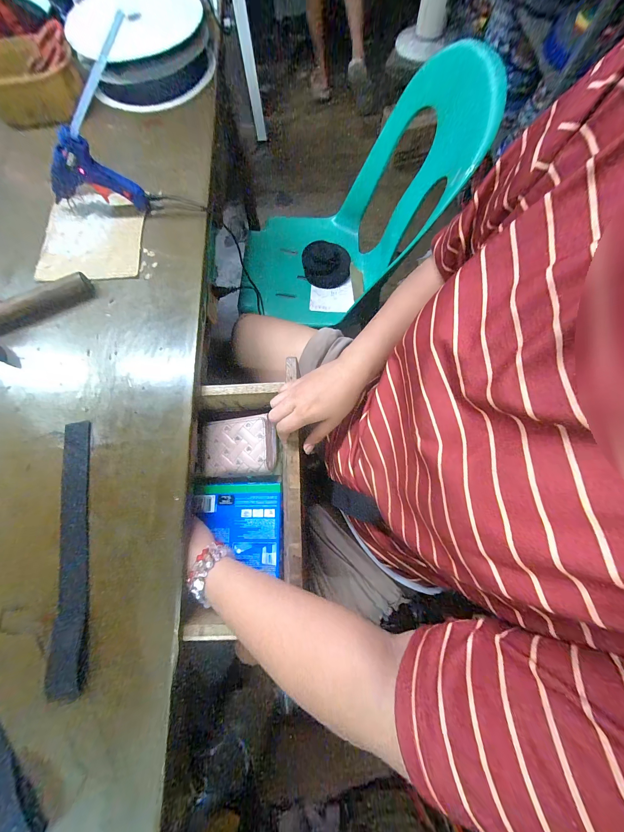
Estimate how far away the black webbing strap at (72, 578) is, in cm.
30.0
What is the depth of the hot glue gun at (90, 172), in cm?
39.4
